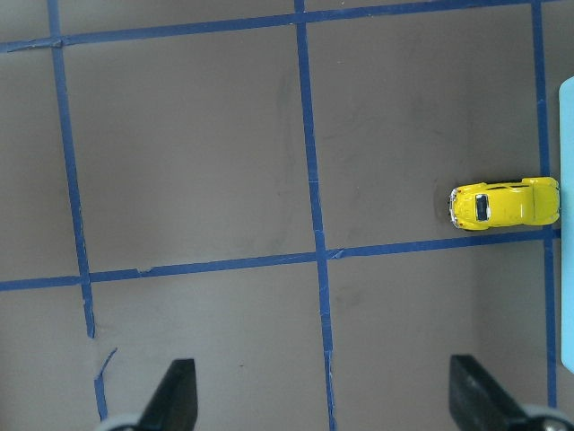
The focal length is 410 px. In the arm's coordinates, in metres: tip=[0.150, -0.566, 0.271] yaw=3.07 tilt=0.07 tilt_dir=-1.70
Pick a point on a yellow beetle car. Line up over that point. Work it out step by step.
Yellow beetle car: at (479, 206)
Going straight down, the gripper lands at: (300, 265)
Offset right in the picture ≈ 0.170 m
Offset up in the picture ≈ 0.058 m
Picture right, in the arm's axes = (cos(yaw), sin(yaw)) = (cos(3.07), sin(3.07)) = (-0.997, 0.072)
Picture up, in the arm's axes = (-sin(yaw), cos(yaw)) = (-0.072, -0.997)
Move = offset right × picture right + offset up × picture up = 0.170 × (-0.997, 0.072) + 0.058 × (-0.072, -0.997) = (-0.174, -0.046) m
New position = tip + move = (0.150, -0.566) + (-0.174, -0.046) = (-0.024, -0.612) m
Length of the move = √((-0.174)² + (-0.046)²) = 0.180 m
Lined up already (within 0.02 m)? 0.180 ≥ 0.02, so no
